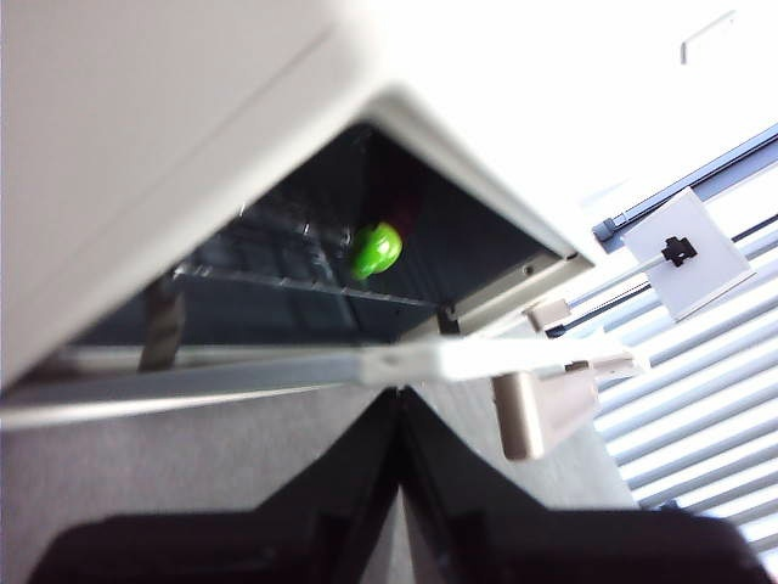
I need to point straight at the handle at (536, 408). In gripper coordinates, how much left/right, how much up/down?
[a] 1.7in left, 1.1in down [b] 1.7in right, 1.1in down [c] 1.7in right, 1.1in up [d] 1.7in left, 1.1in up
[b] 1.7in right, 1.1in down
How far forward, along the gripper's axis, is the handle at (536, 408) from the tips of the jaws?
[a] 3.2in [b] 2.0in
[b] 2.0in
